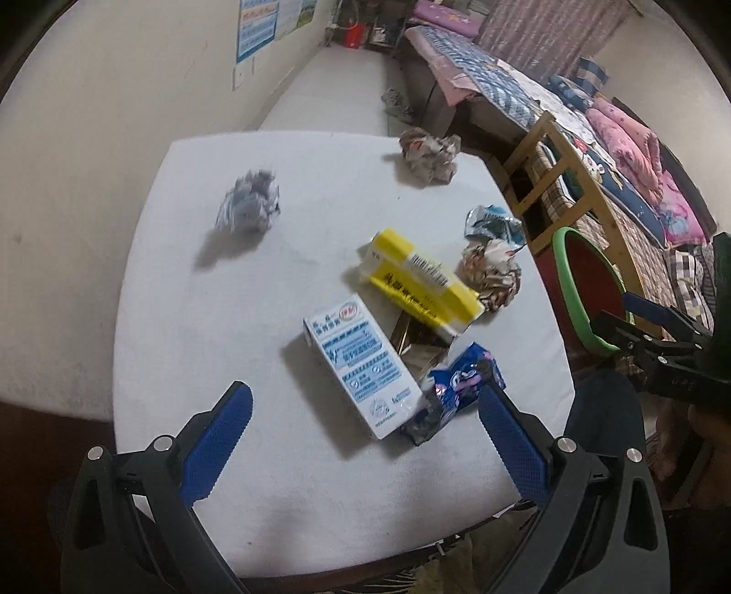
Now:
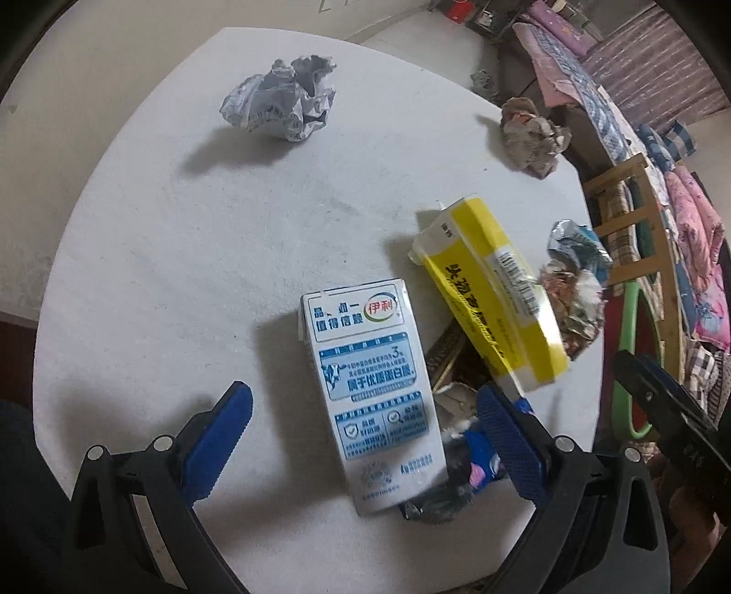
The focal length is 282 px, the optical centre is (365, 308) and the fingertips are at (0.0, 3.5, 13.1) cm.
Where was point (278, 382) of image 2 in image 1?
[305, 378]
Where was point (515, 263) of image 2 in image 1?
[422, 259]
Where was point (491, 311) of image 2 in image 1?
[419, 293]
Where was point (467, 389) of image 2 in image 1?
[425, 347]
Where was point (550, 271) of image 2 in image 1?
[468, 251]
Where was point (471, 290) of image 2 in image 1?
[402, 285]
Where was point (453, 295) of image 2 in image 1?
[392, 292]
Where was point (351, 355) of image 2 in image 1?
[340, 342]
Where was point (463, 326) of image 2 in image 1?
[405, 308]
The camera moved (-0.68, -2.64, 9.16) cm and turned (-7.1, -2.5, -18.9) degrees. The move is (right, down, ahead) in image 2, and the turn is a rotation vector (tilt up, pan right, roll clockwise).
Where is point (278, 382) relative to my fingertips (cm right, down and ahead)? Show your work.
Match in image 1: (305, 378)
Lens distortion: small
Without the rotation = (305, 378) rotated by (7.1, 2.5, 18.9) degrees = (305, 322)
Disparity in y = 322 − 382 = -60 px
Pixels from centre = 322 − 308 = 14 px
Depth = (focal length × move down − pixels from centre × move ahead) / disparity = (282 × (-2.64) − 14 × 9.16) / (-60) = (-744.48 − 128.24) / (-60) = -872.72 / (-60) = 14.5 cm
Right of the camera ≈ -4.8 cm
Down from the camera ≈ 4.0 cm
Offset = (right, down, depth) − fingertips = (-4.8, 4.0, 14.5) − (0.0, 3.5, 13.1) = (-4.8, 0.5, 1.4) cm
Between the fingers? maybe
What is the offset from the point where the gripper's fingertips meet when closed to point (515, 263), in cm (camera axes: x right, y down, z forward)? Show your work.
Match in image 1: (422, 259)
Lens distortion: too large to triangulate
Estimated depth ≈ 13.7 cm
Right of the camera ≈ 8.2 cm
Down from the camera ≈ -2.4 cm
Offset = (right, down, depth) − fingertips = (8.2, -2.4, 13.7) − (0.0, 3.5, 13.1) = (8.2, -5.9, 0.6) cm
Between the fingers? no
